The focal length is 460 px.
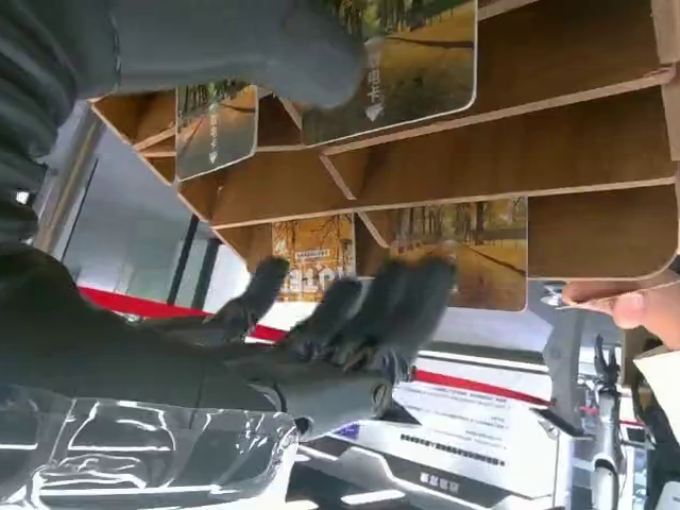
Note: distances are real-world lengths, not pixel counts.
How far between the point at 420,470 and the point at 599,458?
16.672 feet

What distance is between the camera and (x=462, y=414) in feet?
20.702

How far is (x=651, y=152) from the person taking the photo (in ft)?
0.351

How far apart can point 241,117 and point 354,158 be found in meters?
0.041

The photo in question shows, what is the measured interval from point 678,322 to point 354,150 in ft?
1.963

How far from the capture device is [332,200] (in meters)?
0.172

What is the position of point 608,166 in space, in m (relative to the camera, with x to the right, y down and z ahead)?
(0.067, -0.022, 0.112)

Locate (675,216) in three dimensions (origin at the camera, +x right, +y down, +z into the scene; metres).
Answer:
(0.092, -0.011, 0.123)

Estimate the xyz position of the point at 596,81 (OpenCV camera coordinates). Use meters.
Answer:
(0.056, -0.038, 0.098)

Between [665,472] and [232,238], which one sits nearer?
[232,238]

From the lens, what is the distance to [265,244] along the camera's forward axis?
9.24 inches

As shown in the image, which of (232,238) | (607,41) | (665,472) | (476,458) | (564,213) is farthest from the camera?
(476,458)

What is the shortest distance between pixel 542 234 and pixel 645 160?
0.137ft

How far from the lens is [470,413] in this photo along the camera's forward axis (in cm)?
626.5

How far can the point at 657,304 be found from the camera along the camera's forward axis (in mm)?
552

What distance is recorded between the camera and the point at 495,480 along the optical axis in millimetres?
5716

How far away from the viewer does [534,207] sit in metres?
0.149

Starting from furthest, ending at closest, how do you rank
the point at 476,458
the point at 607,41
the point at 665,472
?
the point at 476,458 → the point at 665,472 → the point at 607,41

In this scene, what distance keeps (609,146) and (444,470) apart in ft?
22.365

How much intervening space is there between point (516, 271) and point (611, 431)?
2000 millimetres

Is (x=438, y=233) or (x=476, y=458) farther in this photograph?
(x=476, y=458)

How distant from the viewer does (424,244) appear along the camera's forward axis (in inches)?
6.58
